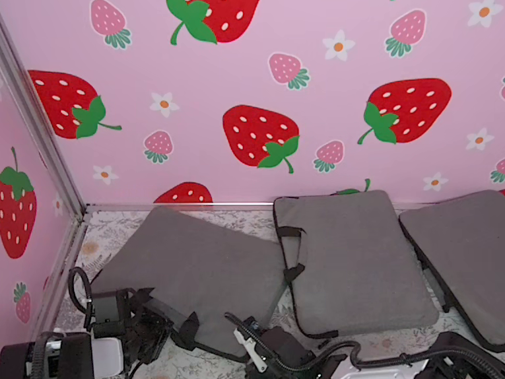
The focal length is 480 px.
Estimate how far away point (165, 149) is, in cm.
114.2
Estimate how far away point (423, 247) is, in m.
1.103
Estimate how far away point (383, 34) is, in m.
0.938
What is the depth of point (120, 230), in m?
1.197
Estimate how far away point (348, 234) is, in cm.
113.1
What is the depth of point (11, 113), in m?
1.002
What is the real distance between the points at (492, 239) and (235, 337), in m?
0.648
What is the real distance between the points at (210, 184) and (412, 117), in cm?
50.8
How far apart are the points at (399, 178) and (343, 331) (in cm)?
44.6
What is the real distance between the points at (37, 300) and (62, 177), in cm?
29.9
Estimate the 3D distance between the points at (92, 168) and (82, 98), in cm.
18.9
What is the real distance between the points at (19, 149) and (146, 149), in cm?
26.7
